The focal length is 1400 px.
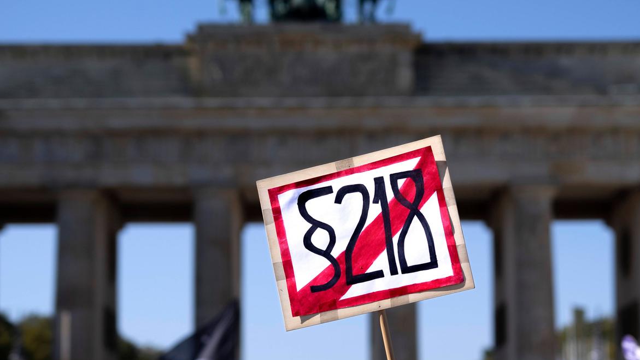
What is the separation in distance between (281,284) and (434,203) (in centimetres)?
116

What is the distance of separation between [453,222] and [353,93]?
4560cm

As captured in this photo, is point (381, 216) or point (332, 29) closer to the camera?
point (381, 216)

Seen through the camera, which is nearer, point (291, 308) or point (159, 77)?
point (291, 308)

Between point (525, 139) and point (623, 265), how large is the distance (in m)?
7.78

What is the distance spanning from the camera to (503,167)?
173 feet

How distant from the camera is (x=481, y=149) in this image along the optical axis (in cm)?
5306

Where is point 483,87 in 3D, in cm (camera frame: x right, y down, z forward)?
(637, -360, 5431)

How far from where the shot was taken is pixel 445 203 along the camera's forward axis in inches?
327

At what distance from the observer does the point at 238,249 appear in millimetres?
54550

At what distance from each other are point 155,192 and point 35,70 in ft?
22.1

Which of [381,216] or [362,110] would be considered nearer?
[381,216]

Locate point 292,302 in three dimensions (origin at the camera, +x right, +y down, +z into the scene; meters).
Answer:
(-0.18, 0.77, 8.82)

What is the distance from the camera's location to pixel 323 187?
8.79 metres

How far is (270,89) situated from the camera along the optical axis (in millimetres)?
53731

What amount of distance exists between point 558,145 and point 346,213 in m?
45.3

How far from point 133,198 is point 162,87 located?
4862mm

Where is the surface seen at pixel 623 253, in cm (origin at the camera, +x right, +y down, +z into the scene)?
(1247, 301, 5736)

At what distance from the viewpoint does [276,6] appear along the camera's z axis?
55646 mm

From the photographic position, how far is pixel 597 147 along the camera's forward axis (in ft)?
174

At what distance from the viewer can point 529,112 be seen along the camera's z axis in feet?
172
